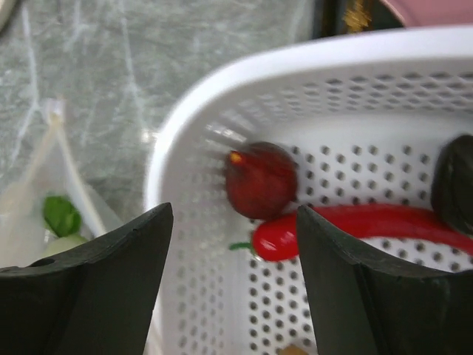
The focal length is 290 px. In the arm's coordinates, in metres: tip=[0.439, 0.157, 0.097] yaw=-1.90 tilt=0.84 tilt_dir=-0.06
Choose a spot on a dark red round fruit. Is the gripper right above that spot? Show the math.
Dark red round fruit: at (260, 170)
Spot straight below the gripper: (249, 202)
Error right in the picture ≈ 0.009 m
Error up in the picture ≈ 0.020 m
Picture right, in the arm's axes = (cos(yaw), sin(yaw)) = (cos(-1.90), sin(-1.90)) = (-0.323, -0.946)
Picture up, in the arm's axes = (-sin(yaw), cos(yaw)) = (0.946, -0.323)
Move = error right × picture right + error up × picture up = 0.009 × (-0.323, -0.946) + 0.020 × (0.946, -0.323) = (0.016, -0.015) m
Goal = tip + move = (0.439, 0.157) + (0.016, -0.015) = (0.455, 0.142) m
Length of the move = √(0.016² + (-0.015)²) = 0.022 m
Lined up (within 0.02 m)? 0.022 ≥ 0.02, so no
